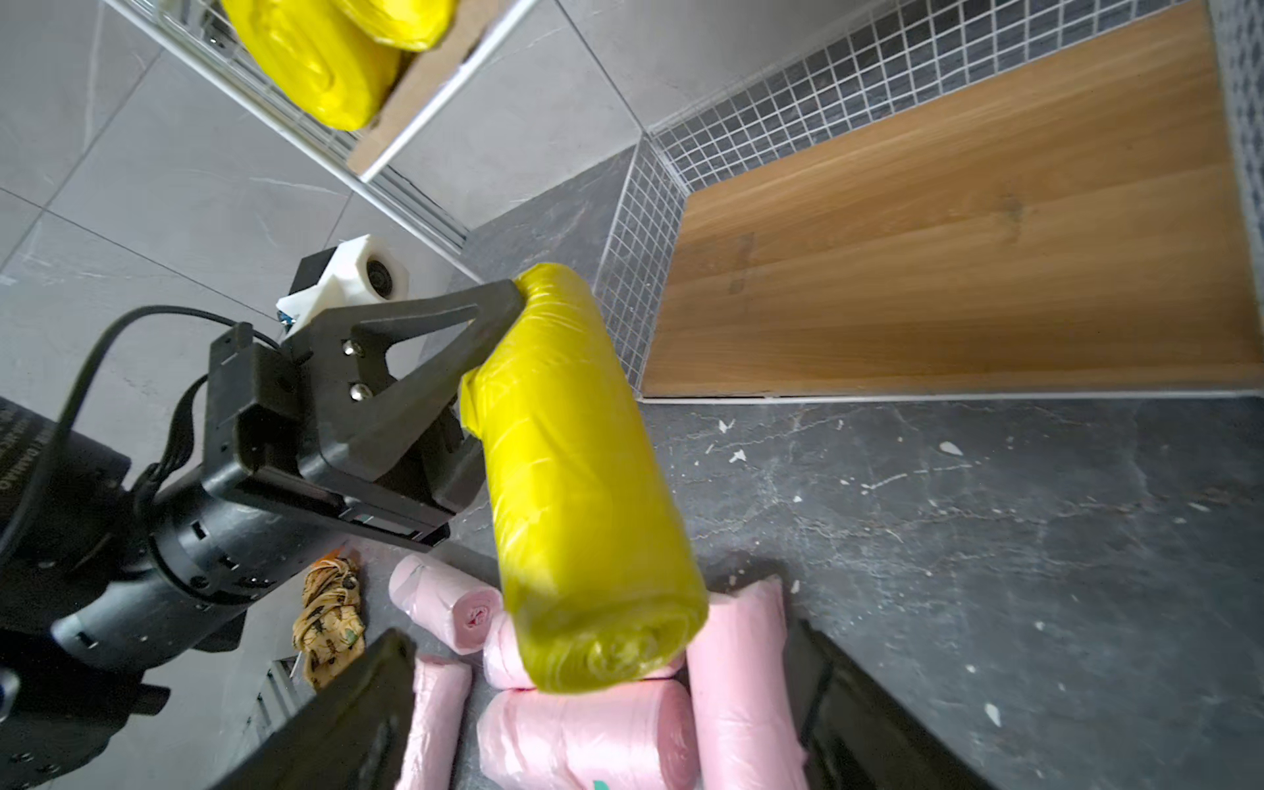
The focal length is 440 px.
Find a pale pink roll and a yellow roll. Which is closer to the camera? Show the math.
Pale pink roll: at (616, 736), depth ~ 23.3 cm
Yellow roll: at (599, 571), depth ~ 10.2 cm
Depths: 10.2 < 23.3
Closer to the camera: yellow roll
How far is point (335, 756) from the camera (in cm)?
6.8
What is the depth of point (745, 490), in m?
0.279
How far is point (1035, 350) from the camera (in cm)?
20.1
